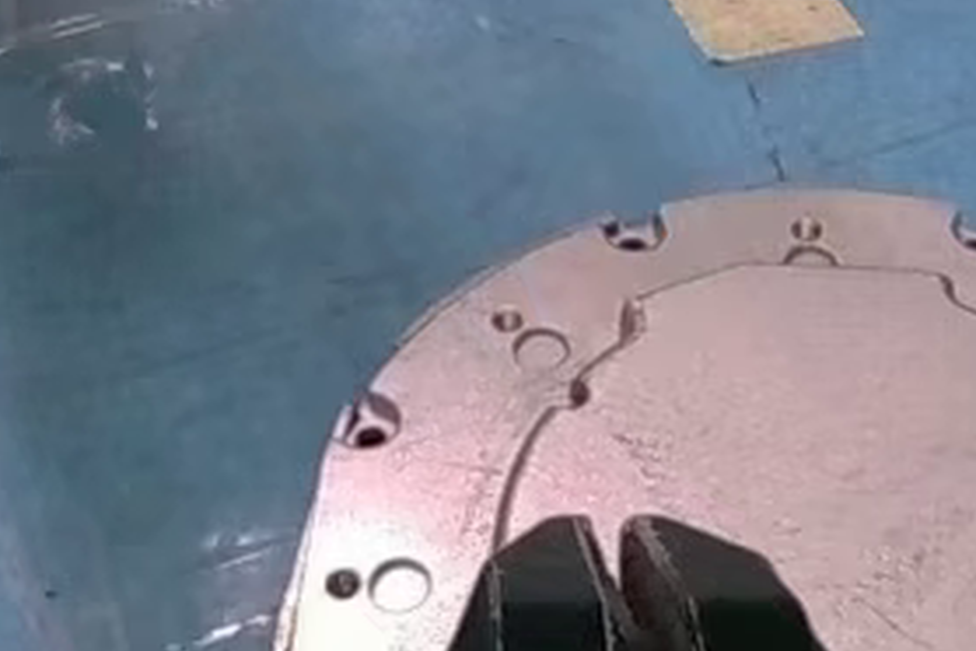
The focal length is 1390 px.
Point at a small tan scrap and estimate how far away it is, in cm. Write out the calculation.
Position in the image: (753, 12)
Endpoints: (669, 5), (859, 37)
Size in the image = √((859 − 669)² + (37 − 5)²) = 193 px
Physical size ≈ 3.0 cm
Distance = focal length × physical size ÷ size in the image = 1390 × 3.0 ÷ 193 = 21.6 cm
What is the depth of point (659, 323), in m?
0.132
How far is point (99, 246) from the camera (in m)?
0.197
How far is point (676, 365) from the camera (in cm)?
12.8
